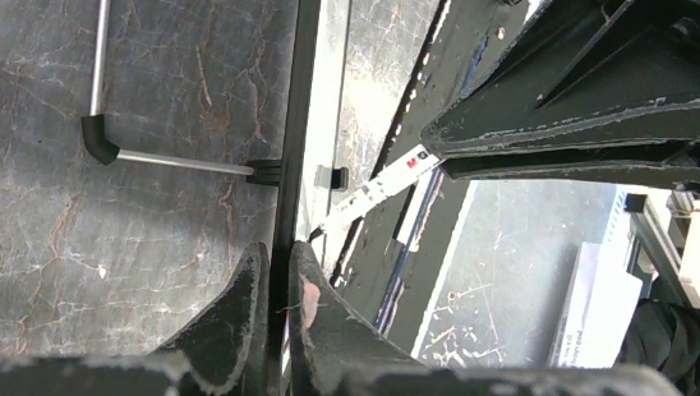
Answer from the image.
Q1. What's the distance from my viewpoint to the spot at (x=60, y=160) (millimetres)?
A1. About 247 mm.

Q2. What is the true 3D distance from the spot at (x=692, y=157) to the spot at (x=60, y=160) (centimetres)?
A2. Best guess: 24.8 cm.

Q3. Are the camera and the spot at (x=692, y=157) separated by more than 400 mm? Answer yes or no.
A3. no

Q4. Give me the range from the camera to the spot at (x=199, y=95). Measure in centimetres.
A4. 30.0 cm.

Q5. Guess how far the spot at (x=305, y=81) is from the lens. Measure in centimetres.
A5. 14.1 cm, roughly.

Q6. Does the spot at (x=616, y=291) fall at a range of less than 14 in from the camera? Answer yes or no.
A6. no

